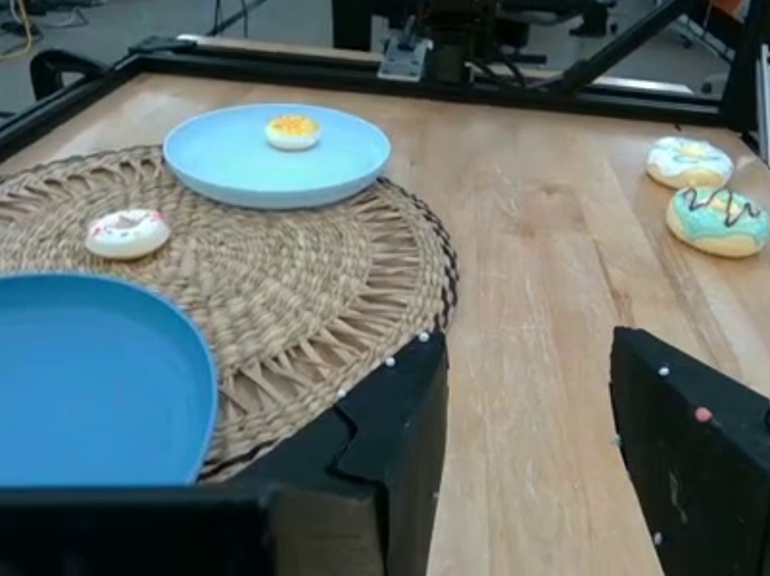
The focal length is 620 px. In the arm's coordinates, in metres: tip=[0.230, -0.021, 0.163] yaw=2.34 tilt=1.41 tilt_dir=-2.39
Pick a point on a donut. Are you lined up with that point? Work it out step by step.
Donut: pixel (719, 221)
Where the gripper would land if lowered vertically: below the image
Error right in the image ≈ 0.204 m
Error up in the image ≈ 0.346 m
Image right, in the arm's axes = (cos(yaw), sin(yaw)) = (cos(2.34), sin(2.34)) = (-0.696, 0.718)
Image up, in the arm's axes = (-sin(yaw), cos(yaw)) = (-0.718, -0.696)
Move = error right × image right + error up × image up = 0.204 × (-0.696, 0.718) + 0.346 × (-0.718, -0.696) = (-0.390, -0.094) m
Target = tip + move = (0.230, -0.021) + (-0.390, -0.094) = (-0.160, -0.115) m
Length of the move = √((-0.390)² + (-0.094)²) = 0.401 m
Lined up (within 0.02 m)? 0.401 ≥ 0.02, so no
